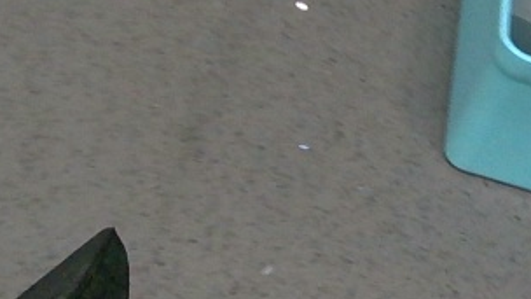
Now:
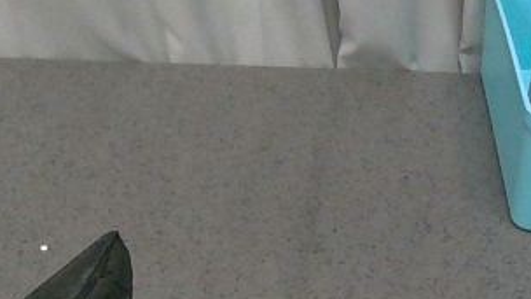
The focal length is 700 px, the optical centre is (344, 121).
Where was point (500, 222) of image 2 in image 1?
[429, 150]
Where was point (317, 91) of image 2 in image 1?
out of view
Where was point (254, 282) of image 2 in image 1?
[92, 164]
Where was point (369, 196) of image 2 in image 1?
[277, 76]
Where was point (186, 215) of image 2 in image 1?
[32, 49]
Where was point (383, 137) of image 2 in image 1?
out of view
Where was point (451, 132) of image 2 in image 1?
[407, 9]
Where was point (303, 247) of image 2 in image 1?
[171, 128]
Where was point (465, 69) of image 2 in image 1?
out of view
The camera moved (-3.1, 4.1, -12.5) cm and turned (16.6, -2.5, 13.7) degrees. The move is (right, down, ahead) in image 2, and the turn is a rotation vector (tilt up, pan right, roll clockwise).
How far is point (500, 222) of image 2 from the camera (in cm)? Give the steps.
In image 1: (429, 150)
Lens distortion: small
With the camera's turn undone = (429, 150) rotated by (-16.6, 2.5, -13.7) degrees = (495, 334)
Shift in y = 334 − 222 = 112 px
Pixels from centre = 334 − 121 = 213 px
Depth = (focal length × move down − pixels from centre × move ahead) / shift = (700 × 4.1 − 213 × (-12.5)) / 112 = (2870 − (-2662.5)) / 112 = 5532.5 / 112 = 49.4 cm
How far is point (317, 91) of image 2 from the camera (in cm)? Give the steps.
In image 1: out of view, so can't triangulate
Depth ≈ 63.6 cm
